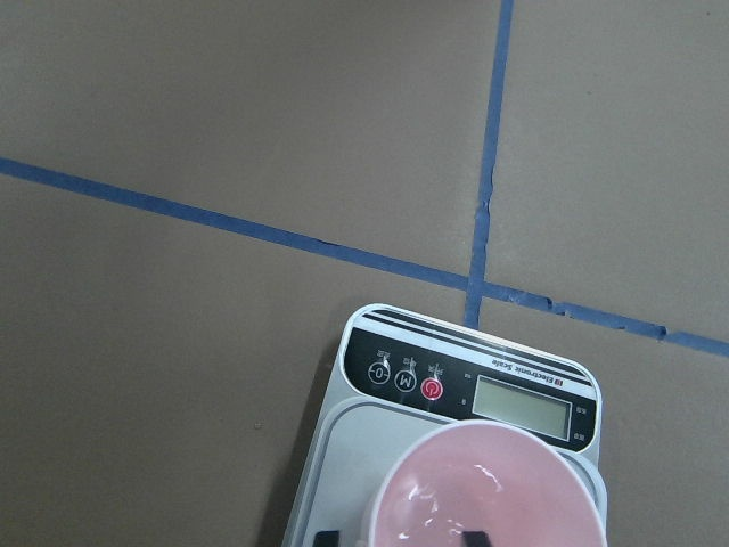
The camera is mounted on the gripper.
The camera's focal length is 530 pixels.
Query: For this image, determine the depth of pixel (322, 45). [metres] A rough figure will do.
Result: Around 0.38 metres.
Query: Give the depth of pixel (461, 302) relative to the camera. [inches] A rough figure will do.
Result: Around 13 inches.
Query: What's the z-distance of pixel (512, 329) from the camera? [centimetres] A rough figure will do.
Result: Around 33 centimetres.
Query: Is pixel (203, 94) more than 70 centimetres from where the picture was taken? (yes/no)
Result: No.
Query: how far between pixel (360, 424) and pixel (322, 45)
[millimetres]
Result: Around 272 millimetres.
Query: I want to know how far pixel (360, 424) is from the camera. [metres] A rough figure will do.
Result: Around 0.26 metres.
